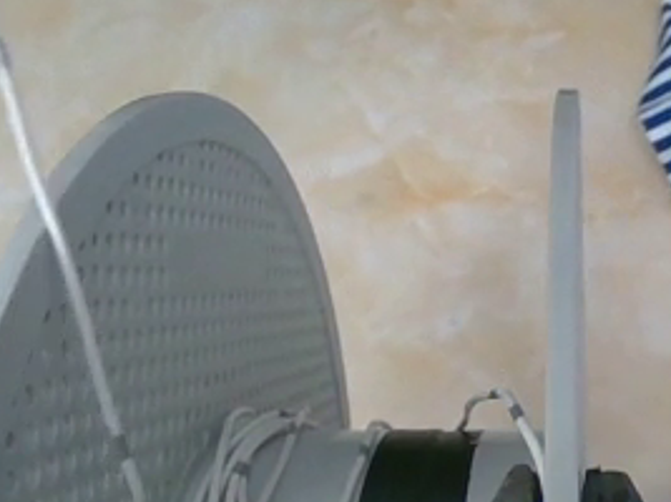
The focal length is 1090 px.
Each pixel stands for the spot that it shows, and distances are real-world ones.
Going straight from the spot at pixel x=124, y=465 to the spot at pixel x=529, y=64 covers 14 inches.
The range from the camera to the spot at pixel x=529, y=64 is 18 inches.
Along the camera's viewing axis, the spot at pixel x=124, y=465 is 6 inches out.
